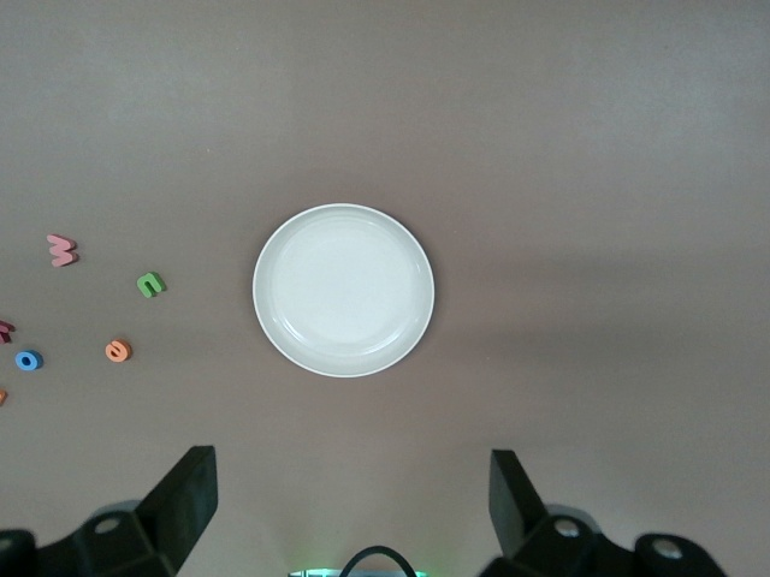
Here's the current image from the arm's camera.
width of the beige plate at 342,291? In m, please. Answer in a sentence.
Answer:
The true width of the beige plate at 342,291 is 0.200 metres.
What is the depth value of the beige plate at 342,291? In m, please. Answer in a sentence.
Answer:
Along the camera's viewing axis, the beige plate at 342,291 is 0.530 metres out.
